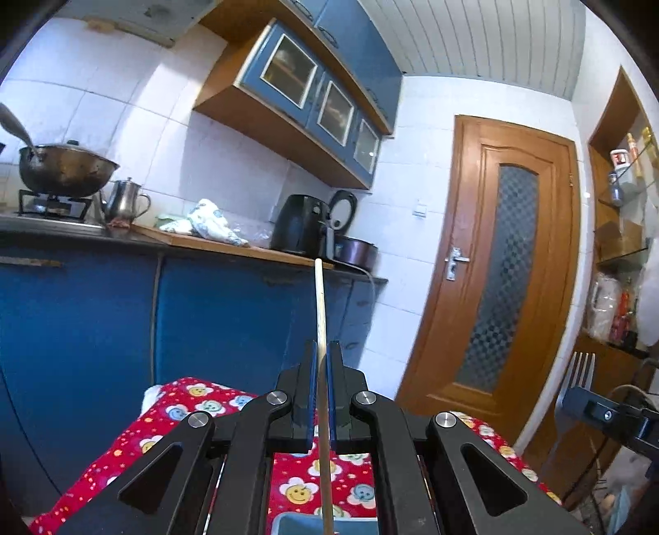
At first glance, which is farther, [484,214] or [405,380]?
[405,380]

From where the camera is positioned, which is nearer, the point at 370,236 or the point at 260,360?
the point at 260,360

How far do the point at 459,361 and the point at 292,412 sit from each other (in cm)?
140.8

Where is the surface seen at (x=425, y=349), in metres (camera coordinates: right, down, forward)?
(0.561, 0.374, 1.301)

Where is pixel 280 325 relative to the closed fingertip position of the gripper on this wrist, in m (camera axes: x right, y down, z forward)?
(-0.138, 0.103, 0.660)

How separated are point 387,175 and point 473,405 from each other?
1.50 m

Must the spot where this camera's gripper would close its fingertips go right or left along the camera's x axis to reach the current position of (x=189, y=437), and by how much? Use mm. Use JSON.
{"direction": "left", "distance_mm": 40}

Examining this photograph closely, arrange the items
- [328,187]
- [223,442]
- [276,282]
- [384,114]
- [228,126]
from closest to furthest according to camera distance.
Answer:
[223,442] → [276,282] → [228,126] → [384,114] → [328,187]

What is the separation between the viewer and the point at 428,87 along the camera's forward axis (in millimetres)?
1323

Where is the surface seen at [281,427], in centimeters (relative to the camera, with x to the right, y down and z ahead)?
(-1.3, 4.6, 7.1)

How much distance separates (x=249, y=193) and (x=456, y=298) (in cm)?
119.7

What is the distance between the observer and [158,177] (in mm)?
757

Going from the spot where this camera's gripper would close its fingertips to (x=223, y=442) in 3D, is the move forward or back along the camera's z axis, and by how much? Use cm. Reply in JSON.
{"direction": "back", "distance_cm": 6.7}

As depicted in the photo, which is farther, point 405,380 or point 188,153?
point 405,380

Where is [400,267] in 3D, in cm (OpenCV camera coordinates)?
(44.8, -8.7, 143.6)

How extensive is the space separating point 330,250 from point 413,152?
92.5 cm

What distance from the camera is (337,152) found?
1137 millimetres

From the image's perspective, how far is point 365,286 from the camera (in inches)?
49.72

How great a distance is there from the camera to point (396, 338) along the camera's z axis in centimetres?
142.4

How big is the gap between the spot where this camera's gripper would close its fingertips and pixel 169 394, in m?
0.30

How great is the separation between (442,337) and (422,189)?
34.08 inches

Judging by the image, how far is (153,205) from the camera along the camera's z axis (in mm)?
773

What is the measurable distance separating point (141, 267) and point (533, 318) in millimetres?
1610

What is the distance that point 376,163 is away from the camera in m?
1.50

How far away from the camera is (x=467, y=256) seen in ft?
3.97

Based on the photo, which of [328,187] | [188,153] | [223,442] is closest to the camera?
[223,442]

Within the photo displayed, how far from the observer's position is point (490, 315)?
1.14 metres
